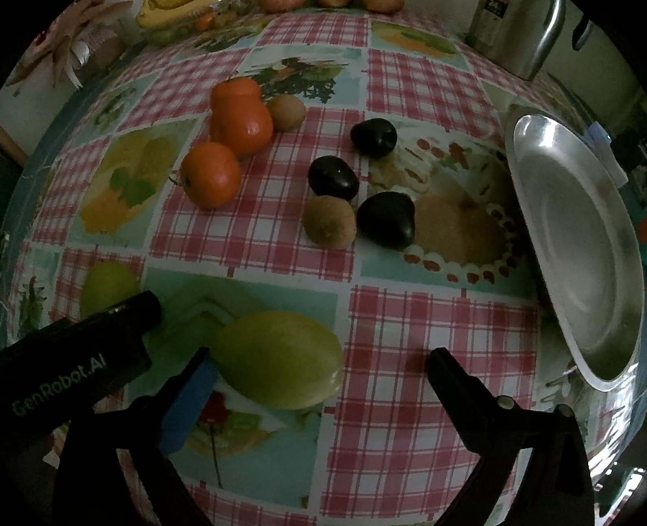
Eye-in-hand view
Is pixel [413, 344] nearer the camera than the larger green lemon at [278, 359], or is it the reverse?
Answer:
larger green lemon at [278, 359]
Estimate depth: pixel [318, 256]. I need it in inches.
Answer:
4.9
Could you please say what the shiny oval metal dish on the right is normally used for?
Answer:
Holding or serving food
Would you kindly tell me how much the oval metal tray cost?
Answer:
I can't tell from the photo
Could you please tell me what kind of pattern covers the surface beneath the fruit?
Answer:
Red and white checks with food pictures
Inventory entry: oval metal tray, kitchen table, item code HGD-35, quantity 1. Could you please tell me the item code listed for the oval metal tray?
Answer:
The item code listed for the oval metal tray is HGD-35.
